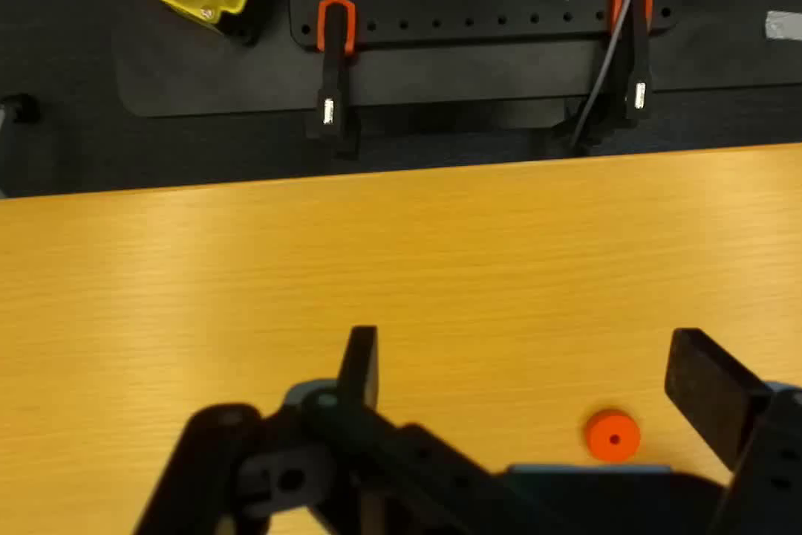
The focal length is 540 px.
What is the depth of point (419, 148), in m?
1.20
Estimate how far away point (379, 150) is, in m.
1.19
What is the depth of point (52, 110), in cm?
122.8
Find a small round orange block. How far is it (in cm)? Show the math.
Position in the image: (613, 433)
Opposite edges: (584, 436), (640, 436)
Size in pixels = 640 - 584 = 56 px
Physical size ≈ 3.8 cm
Distance from the camera = focal length · physical size / size in pixels = 540 · 3.8 / 56 = 36.6 cm
